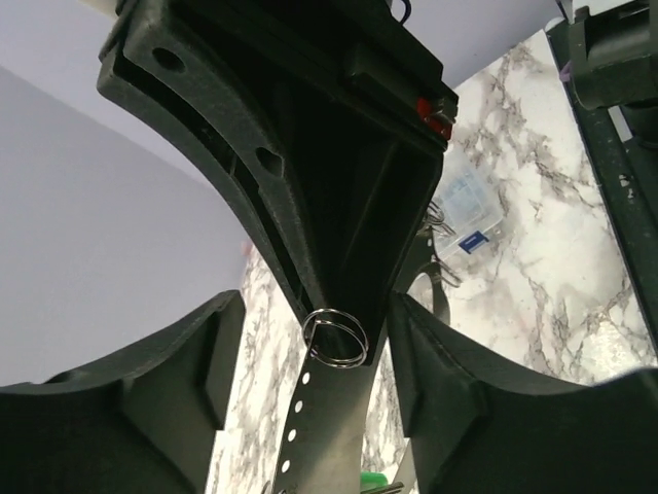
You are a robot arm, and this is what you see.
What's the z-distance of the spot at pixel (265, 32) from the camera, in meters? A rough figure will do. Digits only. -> 0.09
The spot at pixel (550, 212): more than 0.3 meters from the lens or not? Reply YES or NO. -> YES.
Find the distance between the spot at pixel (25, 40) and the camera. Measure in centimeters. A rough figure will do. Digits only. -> 68
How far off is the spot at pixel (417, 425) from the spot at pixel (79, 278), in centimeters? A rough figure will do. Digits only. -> 75
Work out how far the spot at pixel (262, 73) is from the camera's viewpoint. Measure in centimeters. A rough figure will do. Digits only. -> 10
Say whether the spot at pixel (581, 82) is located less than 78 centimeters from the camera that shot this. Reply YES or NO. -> YES.
